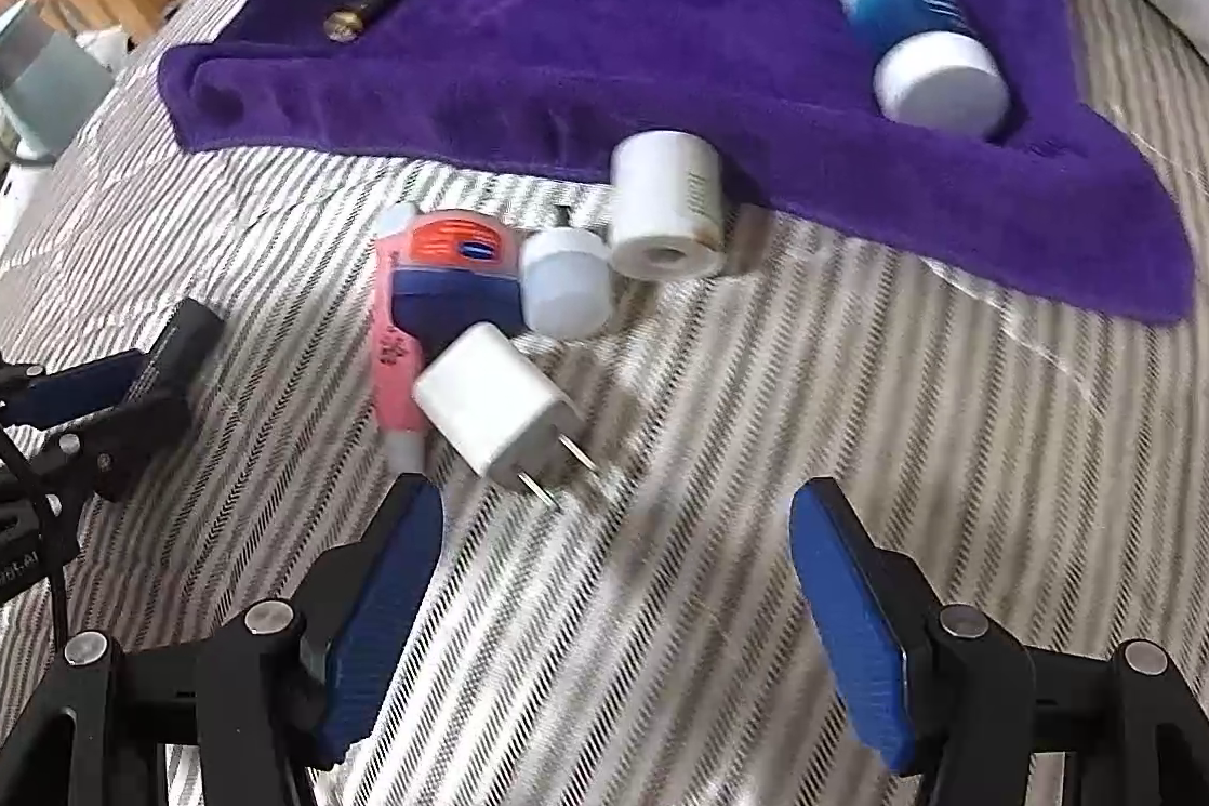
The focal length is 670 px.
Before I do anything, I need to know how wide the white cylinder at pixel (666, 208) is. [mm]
My estimate is 28 mm.
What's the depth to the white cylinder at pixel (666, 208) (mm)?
About 160 mm from the camera.
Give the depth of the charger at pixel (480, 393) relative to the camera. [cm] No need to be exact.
Around 15 cm.
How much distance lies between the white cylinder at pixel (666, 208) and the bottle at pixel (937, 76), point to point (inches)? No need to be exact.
Around 3 in, point to point.
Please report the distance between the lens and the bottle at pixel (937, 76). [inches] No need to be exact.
About 6 in from the camera.
